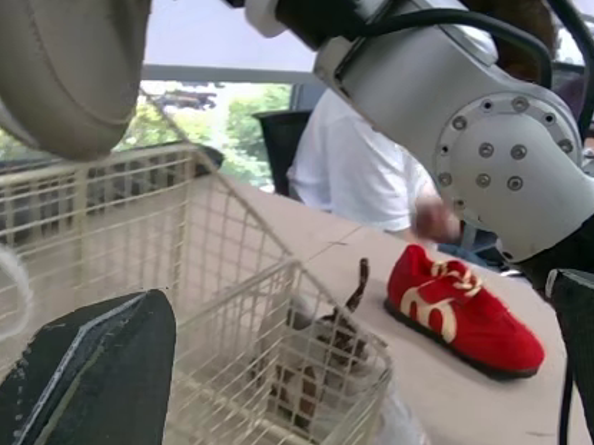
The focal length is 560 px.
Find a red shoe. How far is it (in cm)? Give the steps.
Pixel: (438, 298)
Endpoints: (394, 268), (541, 360)
Size in the image = √((541 - 394)² + (360 - 268)²) = 173 px
Actual size ≈ 15.6 cm
Distance from the camera = focal length · actual size / size in the image = 560 · 15.6 / 173 = 50.5 cm
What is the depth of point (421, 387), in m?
0.439
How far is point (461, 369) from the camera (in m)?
0.473
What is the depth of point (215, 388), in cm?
37.0
